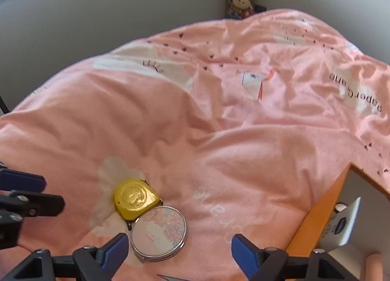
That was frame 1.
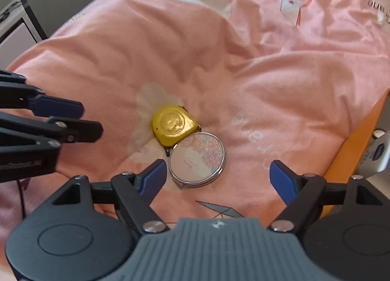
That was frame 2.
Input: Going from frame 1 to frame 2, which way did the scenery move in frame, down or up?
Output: up
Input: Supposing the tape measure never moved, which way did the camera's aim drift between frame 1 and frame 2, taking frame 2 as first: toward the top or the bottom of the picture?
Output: the top
